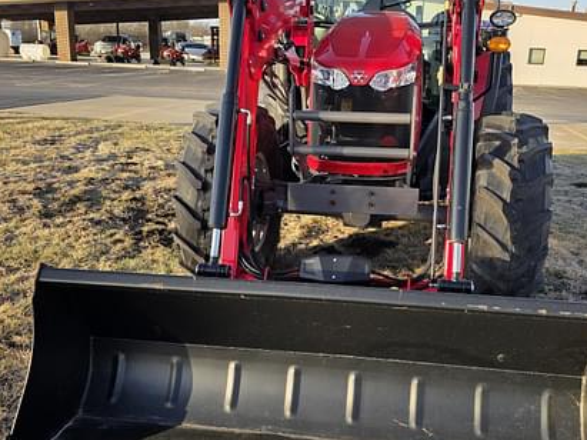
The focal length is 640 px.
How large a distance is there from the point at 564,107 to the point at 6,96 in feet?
54.6

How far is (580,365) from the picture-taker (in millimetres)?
2325

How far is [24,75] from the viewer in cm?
2688

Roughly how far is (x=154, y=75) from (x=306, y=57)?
92.2 ft

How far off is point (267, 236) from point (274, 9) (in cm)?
143

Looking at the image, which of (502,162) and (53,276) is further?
(502,162)

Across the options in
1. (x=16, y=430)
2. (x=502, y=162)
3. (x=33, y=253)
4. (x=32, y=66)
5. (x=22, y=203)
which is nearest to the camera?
(x=16, y=430)

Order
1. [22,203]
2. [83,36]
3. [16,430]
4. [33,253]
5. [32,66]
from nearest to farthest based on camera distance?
[16,430] < [33,253] < [22,203] < [32,66] < [83,36]

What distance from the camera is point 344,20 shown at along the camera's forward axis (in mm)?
3518

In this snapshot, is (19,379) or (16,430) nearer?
(16,430)

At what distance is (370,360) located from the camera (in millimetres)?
2510

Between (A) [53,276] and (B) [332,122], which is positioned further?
(B) [332,122]

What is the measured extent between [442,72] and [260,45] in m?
0.94

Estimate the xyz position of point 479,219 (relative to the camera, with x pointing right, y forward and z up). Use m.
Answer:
(0.89, 3.03, 0.00)

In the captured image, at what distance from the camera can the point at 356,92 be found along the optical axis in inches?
131

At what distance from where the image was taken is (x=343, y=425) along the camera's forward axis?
2.43m

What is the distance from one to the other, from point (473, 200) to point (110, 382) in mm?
1855

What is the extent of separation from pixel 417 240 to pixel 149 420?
124 inches

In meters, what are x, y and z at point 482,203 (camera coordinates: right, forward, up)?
(0.91, 3.04, 0.08)

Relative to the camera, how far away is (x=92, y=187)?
6665 millimetres

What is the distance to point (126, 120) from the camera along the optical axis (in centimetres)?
1272

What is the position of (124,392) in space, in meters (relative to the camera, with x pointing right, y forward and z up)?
(-0.68, 2.65, -0.70)

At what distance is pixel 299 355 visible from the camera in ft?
8.42
